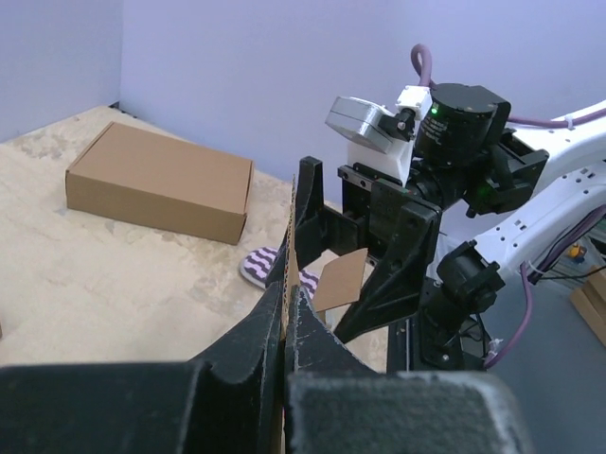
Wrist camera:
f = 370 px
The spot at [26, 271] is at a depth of forty-four centimetres.
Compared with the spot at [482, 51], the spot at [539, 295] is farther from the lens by fifteen centimetres.
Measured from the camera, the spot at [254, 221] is sixty-seven centimetres away.
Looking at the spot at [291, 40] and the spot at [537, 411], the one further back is the spot at [291, 40].
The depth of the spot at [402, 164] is twenty-eight centimetres.
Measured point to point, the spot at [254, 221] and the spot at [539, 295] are sixty-four centimetres apart.
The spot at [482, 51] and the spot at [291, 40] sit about thirty-five centimetres from each other.
